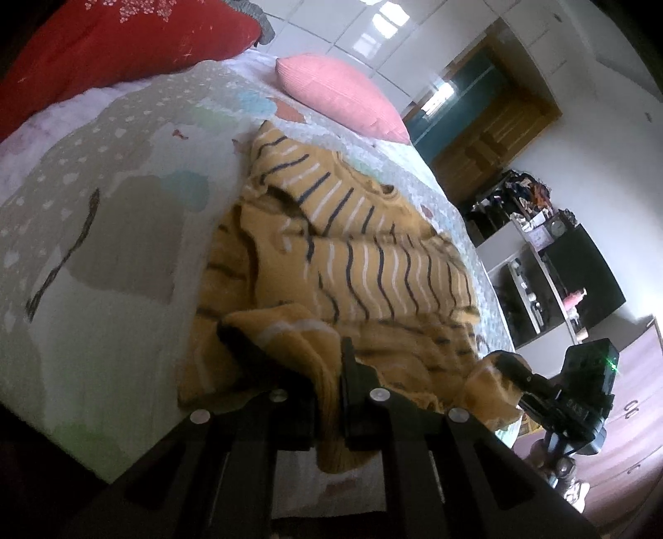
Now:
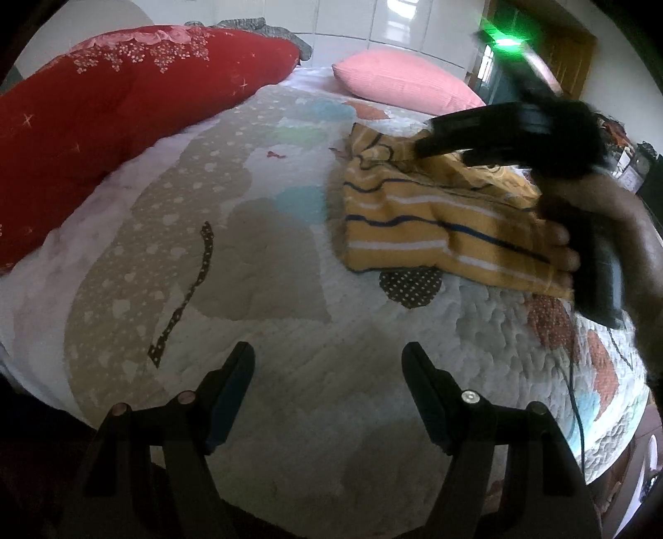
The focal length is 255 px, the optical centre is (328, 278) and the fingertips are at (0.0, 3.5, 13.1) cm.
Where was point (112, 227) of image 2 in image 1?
[22, 174]
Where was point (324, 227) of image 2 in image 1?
[195, 216]
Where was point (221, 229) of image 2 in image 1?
[107, 199]
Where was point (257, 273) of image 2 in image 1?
[124, 248]
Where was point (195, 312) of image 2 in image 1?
[67, 275]
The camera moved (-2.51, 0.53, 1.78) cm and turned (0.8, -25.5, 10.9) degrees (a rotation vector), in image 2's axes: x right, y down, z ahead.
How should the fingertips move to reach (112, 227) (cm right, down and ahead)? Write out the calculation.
Match in image 1: (22, 174)
Lens distortion: too large to triangulate
Estimated depth ≈ 18.5 cm
Right of the camera ≈ -21.8 cm
Down from the camera ≈ -5.1 cm
From the fingertips = (right, down, depth) − fingertips = (-21.8, -5.1, 18.5) − (0.0, 3.5, 13.1) = (-21.8, -8.6, 5.4) cm
Between the fingers? no
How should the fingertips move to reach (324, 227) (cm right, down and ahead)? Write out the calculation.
Match in image 1: (195, 216)
Lens distortion: too large to triangulate
Estimated depth ≈ 21.3 cm
Right of the camera = (x − centre x) × depth / focal length = (324 − 328) × 21.3 / 255 = -0.3 cm
Down from the camera = (y − centre y) × depth / focal length = (227 − 278) × 21.3 / 255 = -4.3 cm
From the fingertips = (right, down, depth) − fingertips = (-0.3, -4.3, 21.3) − (0.0, 3.5, 13.1) = (-0.3, -7.8, 8.2) cm
Between the fingers? no
